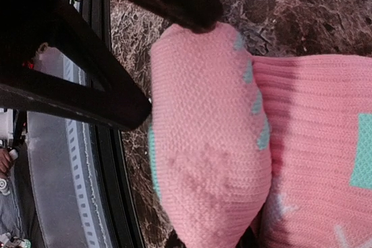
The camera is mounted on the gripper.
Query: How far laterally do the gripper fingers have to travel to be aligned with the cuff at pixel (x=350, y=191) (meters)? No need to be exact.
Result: Right: 0.04 meters.
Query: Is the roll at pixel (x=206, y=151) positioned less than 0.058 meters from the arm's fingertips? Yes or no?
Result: Yes.
